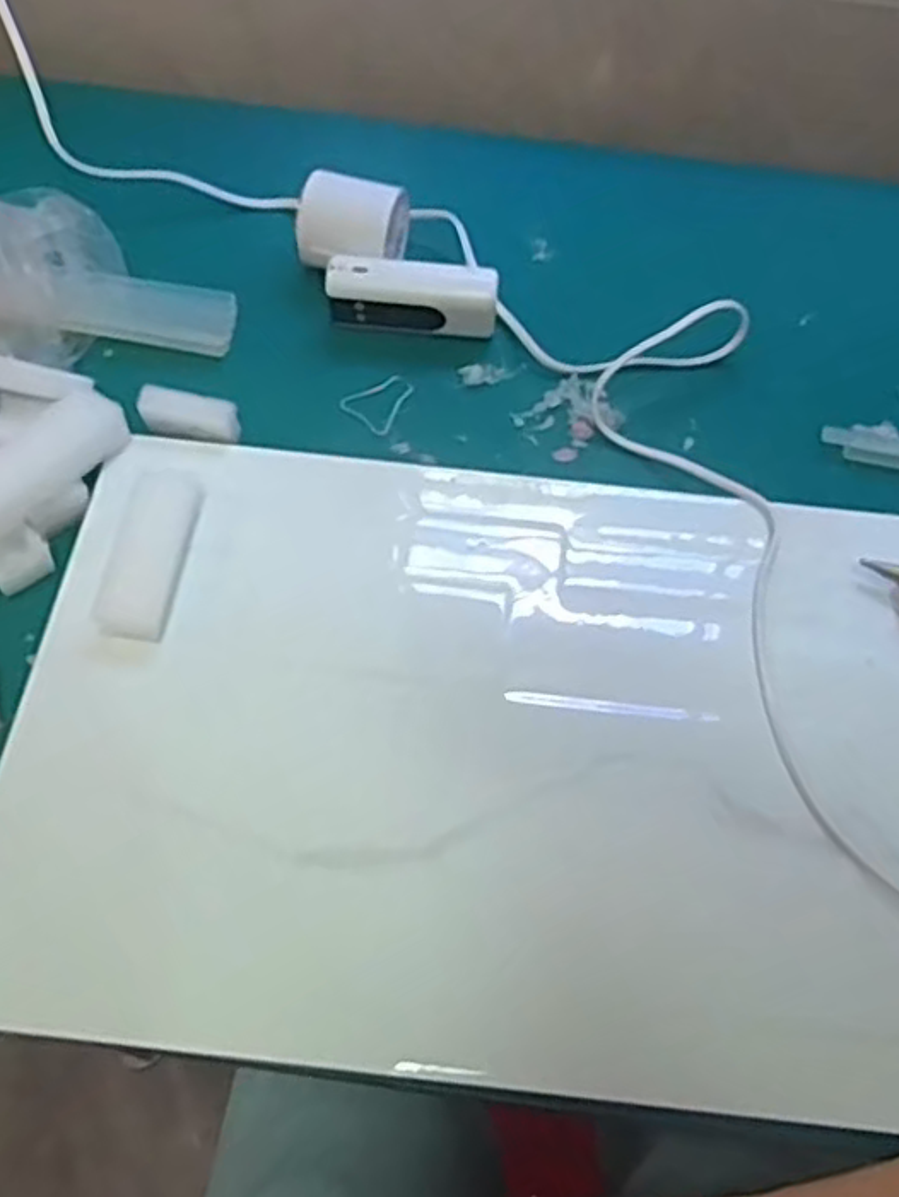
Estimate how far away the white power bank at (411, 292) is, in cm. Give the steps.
Edges: (324, 288), (497, 304)
True span ≈ 10.0 cm
Apparent span = √((497 - 324)² + (304 - 288)²) = 174 px
Focal length ≈ 980 px
Distance from the camera = focal length · true span / apparent span = 980 · 10.0 / 174 = 56.3 cm
